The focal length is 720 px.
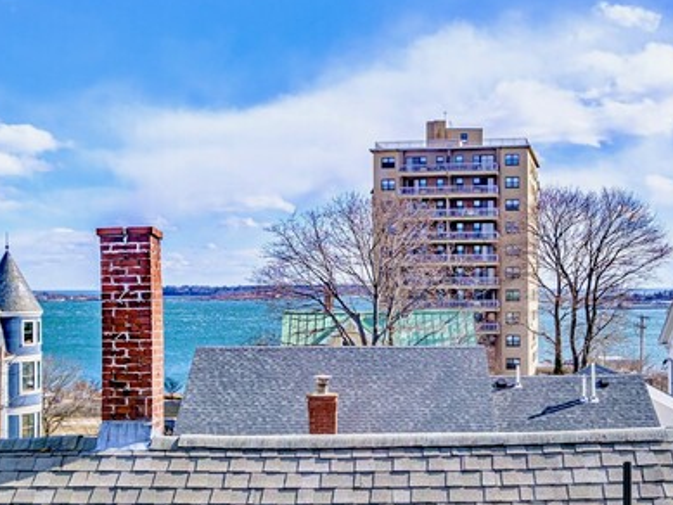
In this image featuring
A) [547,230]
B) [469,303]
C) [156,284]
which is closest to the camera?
[156,284]

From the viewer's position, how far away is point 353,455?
559 cm

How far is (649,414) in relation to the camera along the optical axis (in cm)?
1566

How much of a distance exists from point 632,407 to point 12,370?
23585mm

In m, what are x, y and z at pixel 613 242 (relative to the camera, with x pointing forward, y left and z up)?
(35.03, -13.88, 0.49)

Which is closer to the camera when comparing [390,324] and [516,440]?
[516,440]

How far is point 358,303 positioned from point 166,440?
29.0 m

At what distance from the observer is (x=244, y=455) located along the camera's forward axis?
18.6 ft

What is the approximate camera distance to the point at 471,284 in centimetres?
4773

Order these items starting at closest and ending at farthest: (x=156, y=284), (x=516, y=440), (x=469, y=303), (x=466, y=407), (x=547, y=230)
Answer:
(x=516, y=440)
(x=156, y=284)
(x=466, y=407)
(x=547, y=230)
(x=469, y=303)

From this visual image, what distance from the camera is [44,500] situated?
5.52 meters

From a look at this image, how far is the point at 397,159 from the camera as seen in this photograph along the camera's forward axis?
52.3m

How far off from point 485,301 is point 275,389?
1384 inches

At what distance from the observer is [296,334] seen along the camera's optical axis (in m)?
30.8

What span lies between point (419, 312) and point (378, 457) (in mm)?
28744

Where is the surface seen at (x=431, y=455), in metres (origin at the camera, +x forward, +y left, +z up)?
(5.54, -0.75, -1.60)

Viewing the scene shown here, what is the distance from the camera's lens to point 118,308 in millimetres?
6370

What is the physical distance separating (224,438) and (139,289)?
1.52 m

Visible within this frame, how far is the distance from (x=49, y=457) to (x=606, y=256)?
33.3 meters

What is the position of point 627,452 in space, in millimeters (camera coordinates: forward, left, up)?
(5325, -2254, -1549)

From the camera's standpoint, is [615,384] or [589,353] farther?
[589,353]

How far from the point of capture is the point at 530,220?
133ft

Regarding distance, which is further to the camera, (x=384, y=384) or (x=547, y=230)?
(x=547, y=230)
